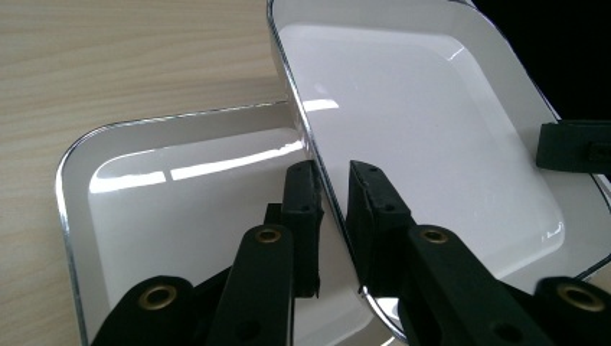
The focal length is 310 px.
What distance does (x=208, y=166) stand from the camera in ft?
0.624

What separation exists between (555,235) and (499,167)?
0.153 feet

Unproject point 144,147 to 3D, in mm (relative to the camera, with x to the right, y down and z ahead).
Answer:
(-92, -15, 178)

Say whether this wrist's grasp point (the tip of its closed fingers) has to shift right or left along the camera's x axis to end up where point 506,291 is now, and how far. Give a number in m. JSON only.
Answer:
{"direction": "right", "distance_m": 0.025}

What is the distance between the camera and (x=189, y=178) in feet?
0.599

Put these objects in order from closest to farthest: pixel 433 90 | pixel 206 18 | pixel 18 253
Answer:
pixel 18 253 → pixel 433 90 → pixel 206 18

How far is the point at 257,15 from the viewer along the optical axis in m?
0.270

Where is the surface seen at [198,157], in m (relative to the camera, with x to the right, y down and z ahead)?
(-0.065, -0.009, 0.190)

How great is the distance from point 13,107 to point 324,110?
16.8cm

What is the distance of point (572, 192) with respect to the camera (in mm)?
169

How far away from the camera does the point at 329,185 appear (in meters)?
0.097

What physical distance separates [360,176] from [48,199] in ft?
0.519

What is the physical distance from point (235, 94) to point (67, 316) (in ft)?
0.522

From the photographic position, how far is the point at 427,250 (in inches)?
2.60

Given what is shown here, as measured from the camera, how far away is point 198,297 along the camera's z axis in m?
0.064

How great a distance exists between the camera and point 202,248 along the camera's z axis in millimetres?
169

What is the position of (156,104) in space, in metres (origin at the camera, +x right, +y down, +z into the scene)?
(-0.095, -0.044, 0.199)

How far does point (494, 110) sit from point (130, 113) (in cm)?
22.1

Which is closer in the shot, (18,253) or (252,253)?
(252,253)

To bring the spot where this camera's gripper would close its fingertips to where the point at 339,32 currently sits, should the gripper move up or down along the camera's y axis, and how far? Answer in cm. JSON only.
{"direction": "up", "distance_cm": 8.5}

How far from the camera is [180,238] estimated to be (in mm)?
167

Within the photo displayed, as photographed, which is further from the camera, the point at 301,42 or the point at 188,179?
the point at 188,179

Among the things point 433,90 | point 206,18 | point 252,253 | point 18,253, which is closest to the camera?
point 252,253

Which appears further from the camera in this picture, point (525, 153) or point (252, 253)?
point (525, 153)

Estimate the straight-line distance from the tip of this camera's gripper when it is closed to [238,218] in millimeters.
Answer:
87

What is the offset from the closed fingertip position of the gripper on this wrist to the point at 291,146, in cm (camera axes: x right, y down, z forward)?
(-1.9, -2.6, 10.5)

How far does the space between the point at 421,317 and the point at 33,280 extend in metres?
0.165
